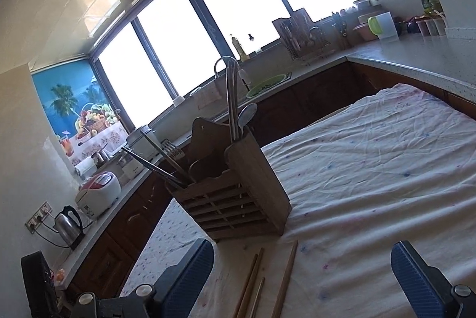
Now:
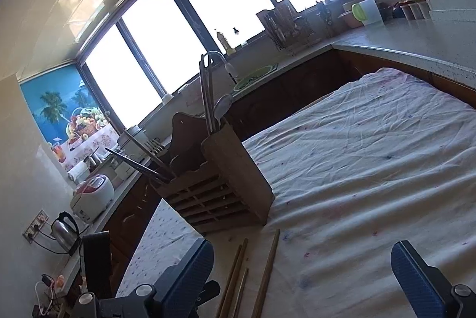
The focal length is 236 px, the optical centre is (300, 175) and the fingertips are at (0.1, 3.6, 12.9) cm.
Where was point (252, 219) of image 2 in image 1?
[269, 229]
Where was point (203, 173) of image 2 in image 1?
[223, 180]
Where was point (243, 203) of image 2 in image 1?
[262, 213]
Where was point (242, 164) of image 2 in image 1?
[262, 174]
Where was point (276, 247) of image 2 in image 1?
[294, 258]
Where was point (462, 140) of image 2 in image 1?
out of view
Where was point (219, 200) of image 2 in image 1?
[237, 208]
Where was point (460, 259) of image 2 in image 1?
[474, 275]
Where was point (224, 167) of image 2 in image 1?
[245, 176]
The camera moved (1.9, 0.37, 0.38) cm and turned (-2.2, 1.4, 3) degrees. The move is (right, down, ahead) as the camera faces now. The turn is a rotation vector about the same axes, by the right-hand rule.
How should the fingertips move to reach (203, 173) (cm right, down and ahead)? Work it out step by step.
In image 1: (223, 180)
Lens distortion: too large to triangulate
Estimated depth: about 27.3 cm
Right of the camera: about -11.9 cm
Down from the camera: about -0.3 cm
From the fingertips = (right, down, depth) - fingertips = (-11.9, -0.3, 27.3) - (0.1, 3.6, 12.9) = (-12.0, -3.9, 14.4) cm
Would the fingertips close on that exact spot? no
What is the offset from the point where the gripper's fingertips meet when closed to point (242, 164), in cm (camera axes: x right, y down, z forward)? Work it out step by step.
In image 1: (262, 174)
Lens distortion: too large to triangulate
Estimated depth: about 30.3 cm
Right of the camera: about -7.6 cm
Down from the camera: about -1.4 cm
From the fingertips = (right, down, depth) - fingertips = (-7.6, -1.4, 30.3) - (0.1, 3.6, 12.9) = (-7.7, -5.0, 17.4) cm
Would the fingertips close on that exact spot? no
